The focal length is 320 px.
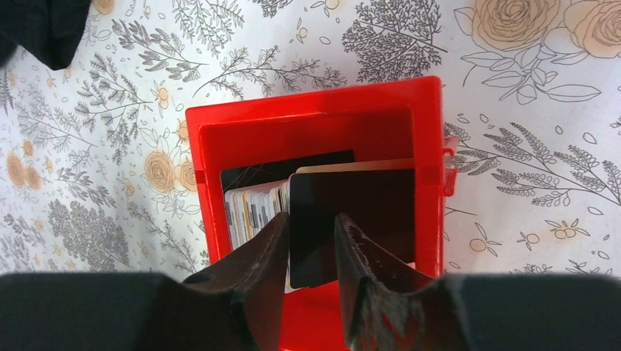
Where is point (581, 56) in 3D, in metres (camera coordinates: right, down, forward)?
(0.126, -0.058, 0.148)

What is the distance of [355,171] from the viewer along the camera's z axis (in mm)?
137

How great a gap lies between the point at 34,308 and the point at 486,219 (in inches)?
7.71

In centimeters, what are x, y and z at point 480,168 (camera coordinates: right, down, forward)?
(9.3, -0.6, 17.6)

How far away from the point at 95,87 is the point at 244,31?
18.5cm

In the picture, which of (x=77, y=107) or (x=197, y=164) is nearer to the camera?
(x=197, y=164)

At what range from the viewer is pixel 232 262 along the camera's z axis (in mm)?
85

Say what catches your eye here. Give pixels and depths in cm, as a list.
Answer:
- red bin (307,99): 12.7 cm
- dark credit card (367,212): 14.0 cm

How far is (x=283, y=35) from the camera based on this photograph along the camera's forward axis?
211mm

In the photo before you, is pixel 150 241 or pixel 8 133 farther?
pixel 8 133

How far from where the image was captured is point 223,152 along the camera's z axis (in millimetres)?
158

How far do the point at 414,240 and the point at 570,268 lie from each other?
0.099 metres

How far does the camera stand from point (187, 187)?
28.0 cm

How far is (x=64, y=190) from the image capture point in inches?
14.61

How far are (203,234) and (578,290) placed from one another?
283 millimetres

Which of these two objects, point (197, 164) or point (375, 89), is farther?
point (197, 164)

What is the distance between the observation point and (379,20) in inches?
7.20

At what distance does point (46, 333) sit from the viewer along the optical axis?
0.030 m
